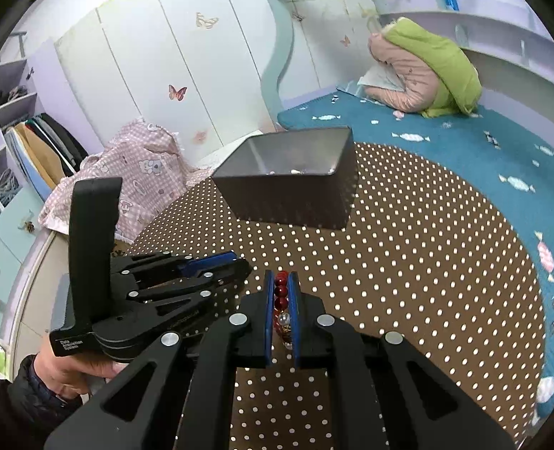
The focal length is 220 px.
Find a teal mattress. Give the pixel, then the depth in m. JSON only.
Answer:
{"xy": [458, 133], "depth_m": 0.667}

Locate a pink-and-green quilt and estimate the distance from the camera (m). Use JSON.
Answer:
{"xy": [426, 69], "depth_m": 0.665}

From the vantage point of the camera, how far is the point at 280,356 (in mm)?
147

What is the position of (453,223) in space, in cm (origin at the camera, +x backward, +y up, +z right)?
(-16.6, 0.1, 17.5)

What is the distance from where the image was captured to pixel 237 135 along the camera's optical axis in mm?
1404

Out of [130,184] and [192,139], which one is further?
[192,139]

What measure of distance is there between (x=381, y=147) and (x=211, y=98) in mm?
1271

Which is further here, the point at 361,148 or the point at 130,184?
the point at 130,184

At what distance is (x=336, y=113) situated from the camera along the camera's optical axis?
111.2 cm

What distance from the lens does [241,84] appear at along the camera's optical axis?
3.899 ft

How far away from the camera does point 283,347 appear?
15.2 cm

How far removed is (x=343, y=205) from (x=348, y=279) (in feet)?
0.216

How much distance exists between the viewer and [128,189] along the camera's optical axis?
0.745 m

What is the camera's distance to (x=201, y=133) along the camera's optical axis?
1312 mm

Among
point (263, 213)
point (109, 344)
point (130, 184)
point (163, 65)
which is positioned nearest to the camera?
point (109, 344)

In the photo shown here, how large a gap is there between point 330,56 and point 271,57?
1.438 ft

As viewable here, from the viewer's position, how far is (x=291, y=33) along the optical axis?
3.332 feet

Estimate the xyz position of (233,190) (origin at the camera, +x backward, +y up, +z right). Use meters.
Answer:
(-0.237, 0.037, -0.048)

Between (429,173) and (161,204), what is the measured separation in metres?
1.061
